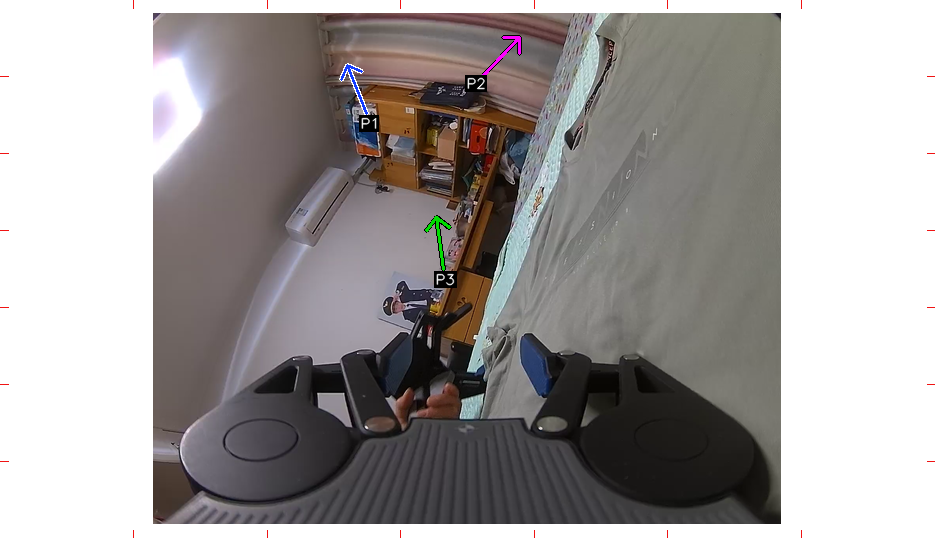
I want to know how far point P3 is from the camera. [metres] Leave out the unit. 2.66
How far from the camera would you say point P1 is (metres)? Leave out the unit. 2.03
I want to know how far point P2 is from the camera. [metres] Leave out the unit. 1.53
